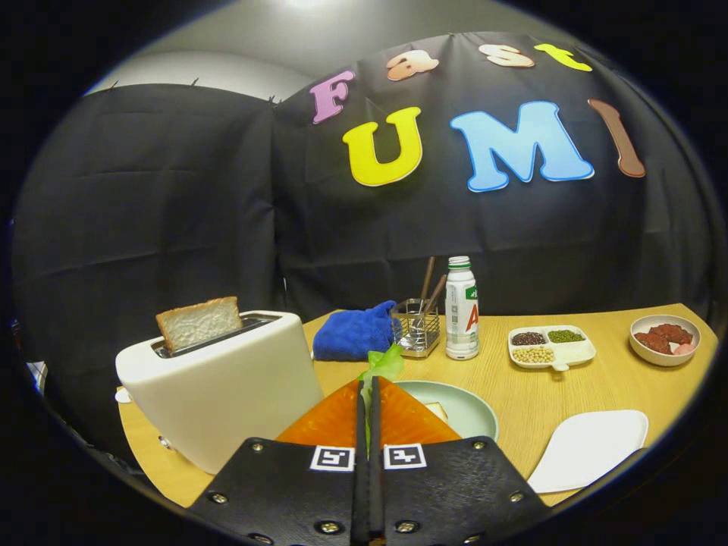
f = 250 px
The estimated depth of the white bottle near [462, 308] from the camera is 39 centimetres.
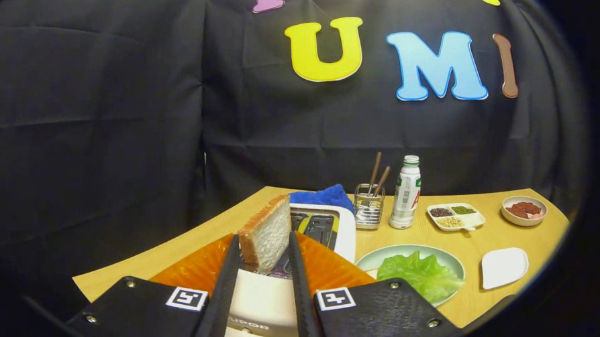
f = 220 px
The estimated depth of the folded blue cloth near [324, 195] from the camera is 59 centimetres.
